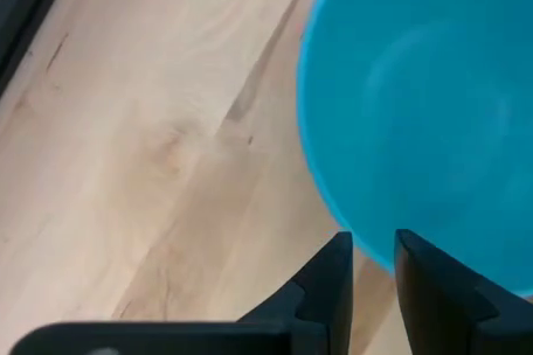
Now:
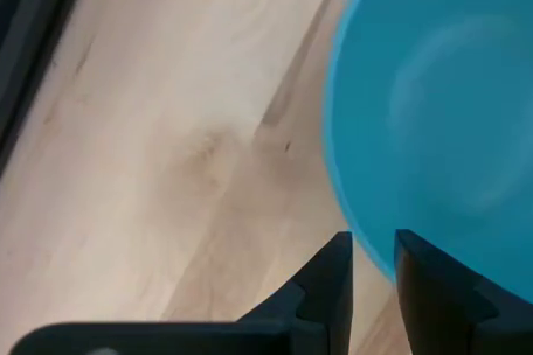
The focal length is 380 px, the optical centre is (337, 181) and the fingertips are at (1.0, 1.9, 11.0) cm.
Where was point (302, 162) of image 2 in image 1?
[263, 155]
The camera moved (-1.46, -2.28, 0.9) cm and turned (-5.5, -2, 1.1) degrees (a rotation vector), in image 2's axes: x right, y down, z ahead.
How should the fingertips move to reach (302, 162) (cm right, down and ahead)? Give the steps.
Match in image 1: (263, 155)
Lens distortion: small
Corrected for the turn = (263, 155) rotated by (5.5, 2, -1.1) degrees = (275, 120)
Disparity in y = 120 − 162 = -42 px
Pixels from centre = 120 − 181 = -61 px
Depth = (focal length × move down − pixels from centre × move ahead) ÷ disparity = (380 × (-2.28) − (-61) × 0.9) ÷ (-42) = (-866.4 − (-54.9)) ÷ (-42) = -811.5 ÷ (-42) = 19.3 cm
Right of the camera = (x − centre x) × depth ÷ focal length = (302 − 337) × 19.3 ÷ 380 = -1.8 cm
Down from the camera = (y − centre y) × depth ÷ focal length = (162 − 181) × 19.3 ÷ 380 = -1.0 cm
Offset = (right, down, depth) − fingertips = (-1.8, -1.0, 19.3) − (1.0, 1.9, 11.0) = (-2.8, -2.9, 8.3) cm
Would closing now pinch that exact spot? no
